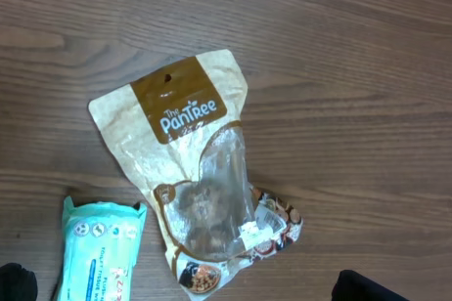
In which horizontal direction in the image should the gripper be moved to line up with the tan PanTree snack bag at pixel (165, 117)? left
Within the camera frame, is the tan PanTree snack bag at pixel (165, 117) situated up or down from the teal wipes pack? up
Which way — right or left — should the gripper move to back off from the teal wipes pack? right
Is advancing the gripper 8 centimeters enough to take its fingertips past the tan PanTree snack bag at pixel (165, 117)? no
